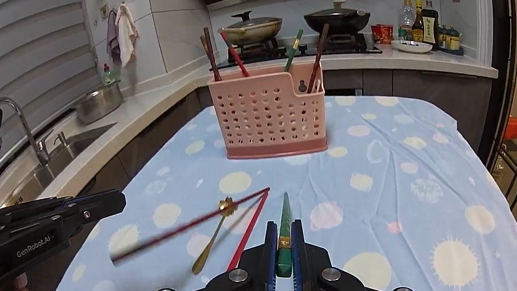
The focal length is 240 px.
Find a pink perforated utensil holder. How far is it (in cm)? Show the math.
Pixel: (270, 116)
Endpoints: (219, 124), (324, 105)
Size in pixels = √((324 − 219)² + (124 − 105)²) = 107 px
Real size ≈ 18.0 cm
Distance from the camera = focal length × real size / size in pixels = 240 × 18.0 / 107 = 40.4 cm
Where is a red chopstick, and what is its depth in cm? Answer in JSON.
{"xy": [192, 223], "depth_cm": 30.6}
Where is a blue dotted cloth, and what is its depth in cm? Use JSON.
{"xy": [398, 200], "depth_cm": 28.8}
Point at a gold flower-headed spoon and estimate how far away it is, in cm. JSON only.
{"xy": [202, 259], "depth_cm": 25.6}
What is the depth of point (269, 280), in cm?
7.8
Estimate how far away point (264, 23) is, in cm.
93.3
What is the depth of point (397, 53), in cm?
81.3
